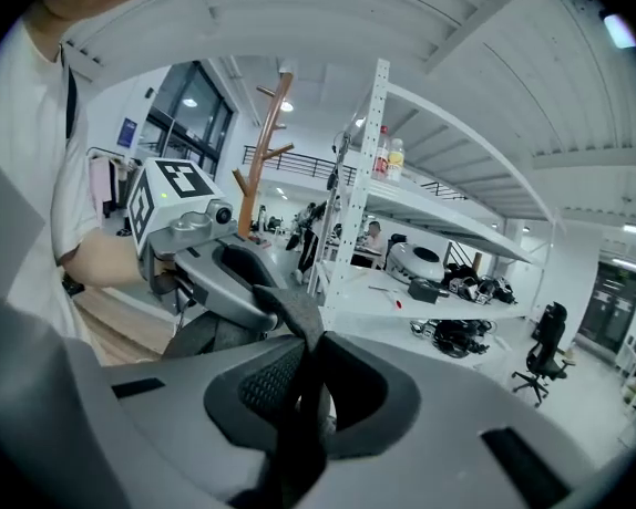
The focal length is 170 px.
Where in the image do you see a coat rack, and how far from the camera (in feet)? (260,145), 1.3ft
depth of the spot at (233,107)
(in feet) 12.8ft.
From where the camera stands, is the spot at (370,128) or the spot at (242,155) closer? The spot at (370,128).
